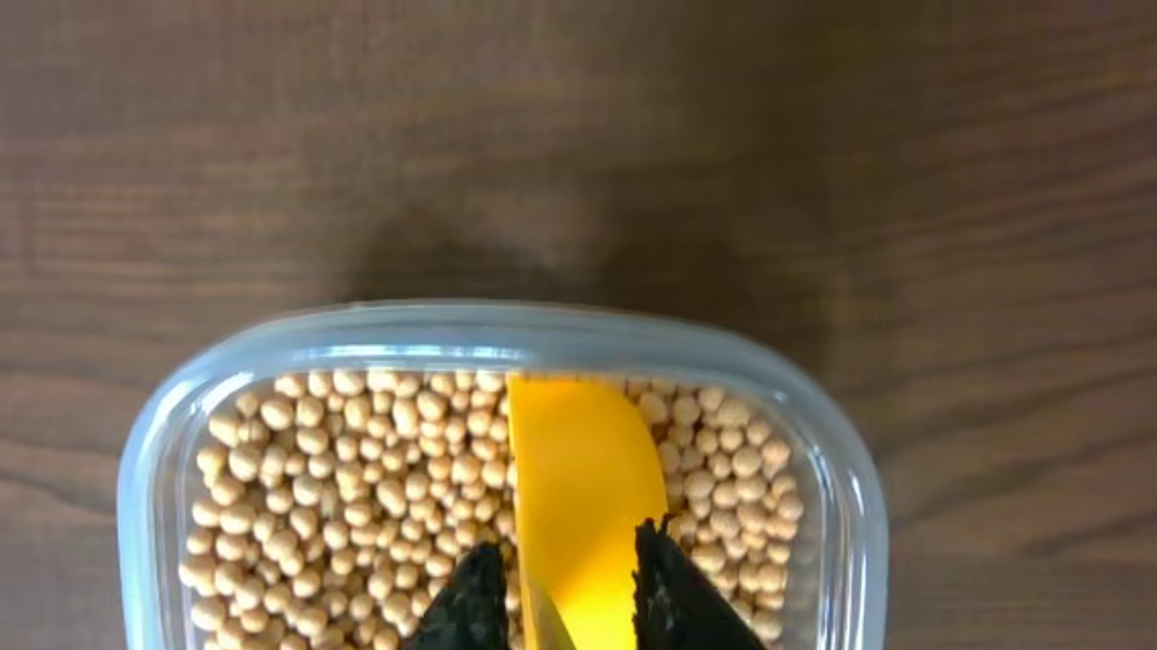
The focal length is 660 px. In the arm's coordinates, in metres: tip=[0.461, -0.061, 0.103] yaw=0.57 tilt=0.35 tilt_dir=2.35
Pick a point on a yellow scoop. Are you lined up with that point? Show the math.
Yellow scoop: pixel (583, 426)
Where the gripper would land: (560, 533)
Error right in the image ≈ 0.005 m
Error up in the image ≈ 0.018 m
Image right, in the arm's axes = (cos(yaw), sin(yaw)) = (cos(0.57), sin(0.57)) = (0.842, 0.540)
Image up, in the arm's axes = (-sin(yaw), cos(yaw)) = (-0.540, 0.842)
Move = error right · image right + error up · image up = 0.005 · (0.842, 0.540) + 0.018 · (-0.540, 0.842) = (-0.006, 0.018) m
New position = tip + move = (0.461, -0.061) + (-0.006, 0.018) = (0.455, -0.043) m
Length of the move = √((-0.006)² + 0.018²) = 0.019 m
Lined up (within 0.02 m)? 0.019 < 0.02, so yes
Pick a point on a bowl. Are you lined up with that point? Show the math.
Bowl: pixel (420, 335)
Where the gripper would land: (560, 533)
Error right in the image ≈ -0.028 m
Error up in the image ≈ 0.037 m
Image right, in the arm's axes = (cos(yaw), sin(yaw)) = (cos(0.57), sin(0.57)) = (0.842, 0.540)
Image up, in the arm's axes = (-sin(yaw), cos(yaw)) = (-0.540, 0.842)
Move = error right · image right + error up · image up = -0.028 · (0.842, 0.540) + 0.037 · (-0.540, 0.842) = (-0.044, 0.016) m
New position = tip + move = (0.461, -0.061) + (-0.044, 0.016) = (0.417, -0.045) m
Length of the move = √((-0.044)² + 0.016²) = 0.047 m
Lined up (within 0.02 m)? 0.047 ≥ 0.02, so no
